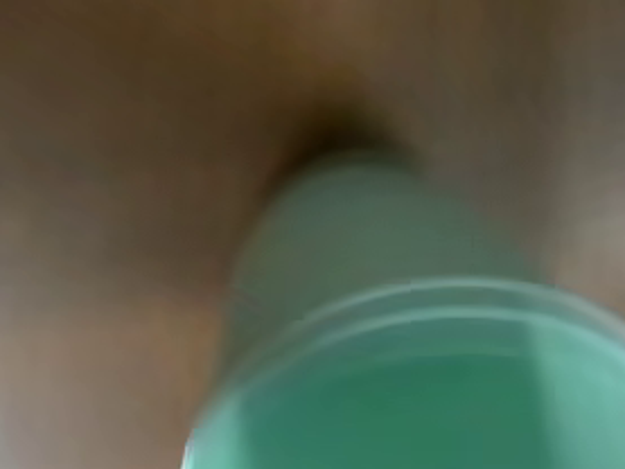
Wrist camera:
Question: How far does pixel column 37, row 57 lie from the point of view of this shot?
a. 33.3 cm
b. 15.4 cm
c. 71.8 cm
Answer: b. 15.4 cm

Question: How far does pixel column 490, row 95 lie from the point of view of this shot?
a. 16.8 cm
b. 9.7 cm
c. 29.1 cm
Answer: a. 16.8 cm

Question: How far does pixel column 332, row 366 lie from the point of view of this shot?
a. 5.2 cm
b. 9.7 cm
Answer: b. 9.7 cm

